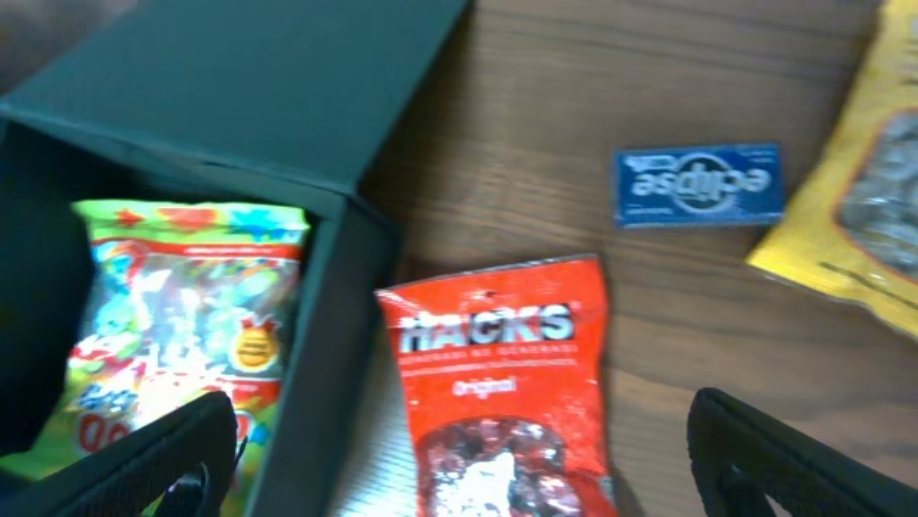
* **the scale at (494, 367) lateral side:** Can't see any scale
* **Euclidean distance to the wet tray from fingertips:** No wet tray in this image
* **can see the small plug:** No
